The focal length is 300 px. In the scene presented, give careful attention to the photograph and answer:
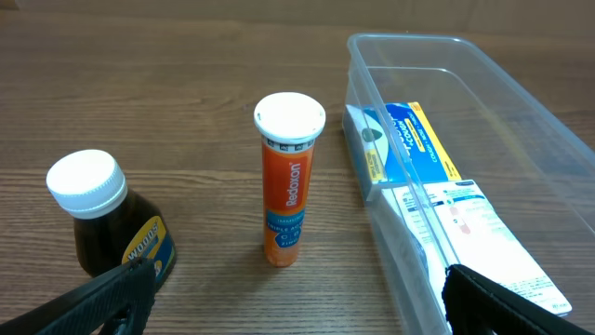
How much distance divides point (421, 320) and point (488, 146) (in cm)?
24.0

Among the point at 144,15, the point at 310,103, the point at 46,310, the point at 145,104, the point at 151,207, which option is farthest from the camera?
the point at 144,15

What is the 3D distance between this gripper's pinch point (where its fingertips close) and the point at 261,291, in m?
0.138

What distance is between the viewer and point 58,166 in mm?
141

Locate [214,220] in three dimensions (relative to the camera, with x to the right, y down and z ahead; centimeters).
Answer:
(-7.2, 4.4, 25.8)

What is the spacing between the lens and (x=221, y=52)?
463 millimetres

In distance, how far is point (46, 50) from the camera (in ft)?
1.415

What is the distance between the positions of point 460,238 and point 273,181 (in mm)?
144

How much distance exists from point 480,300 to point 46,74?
1.692 feet

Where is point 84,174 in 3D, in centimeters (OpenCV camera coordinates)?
(-10.0, 0.3, 14.0)

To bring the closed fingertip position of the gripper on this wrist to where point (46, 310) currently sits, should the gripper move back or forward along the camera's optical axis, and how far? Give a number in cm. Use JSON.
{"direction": "back", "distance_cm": 3.4}

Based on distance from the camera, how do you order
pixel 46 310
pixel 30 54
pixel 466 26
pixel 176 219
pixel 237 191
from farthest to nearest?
pixel 466 26
pixel 30 54
pixel 237 191
pixel 176 219
pixel 46 310

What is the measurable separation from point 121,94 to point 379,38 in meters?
0.312

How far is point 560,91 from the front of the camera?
0.450 m

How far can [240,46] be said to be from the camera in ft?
1.579

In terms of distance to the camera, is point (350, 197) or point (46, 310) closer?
point (46, 310)

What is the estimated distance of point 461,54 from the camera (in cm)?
31.2

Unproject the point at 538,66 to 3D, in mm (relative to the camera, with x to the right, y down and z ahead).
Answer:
(407, -173, 504)

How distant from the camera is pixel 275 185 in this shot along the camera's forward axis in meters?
0.158

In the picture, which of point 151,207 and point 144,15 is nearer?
point 151,207

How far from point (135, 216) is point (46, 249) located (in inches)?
4.94

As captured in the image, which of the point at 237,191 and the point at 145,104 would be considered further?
the point at 145,104

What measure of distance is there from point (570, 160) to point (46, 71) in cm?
57.6

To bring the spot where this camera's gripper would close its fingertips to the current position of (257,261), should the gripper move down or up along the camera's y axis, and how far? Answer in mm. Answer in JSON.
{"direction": "down", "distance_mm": 38}

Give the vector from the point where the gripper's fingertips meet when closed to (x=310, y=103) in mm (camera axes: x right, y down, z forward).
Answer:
(7, -65, 49)

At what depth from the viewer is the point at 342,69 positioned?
0.451 metres

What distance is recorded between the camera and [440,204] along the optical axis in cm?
23.0
